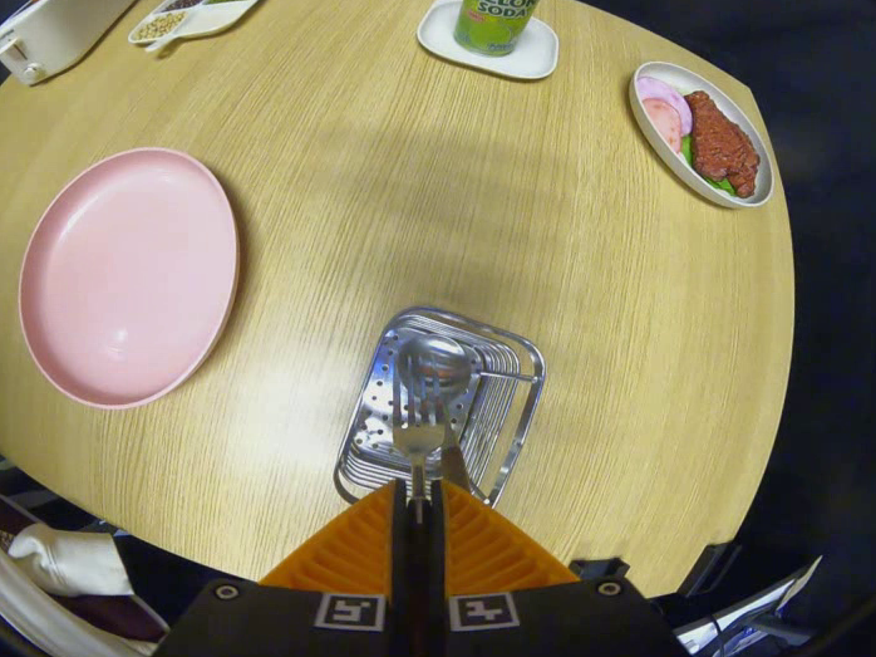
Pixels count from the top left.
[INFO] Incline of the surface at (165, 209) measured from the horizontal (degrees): 5
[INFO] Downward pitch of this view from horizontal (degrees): 79
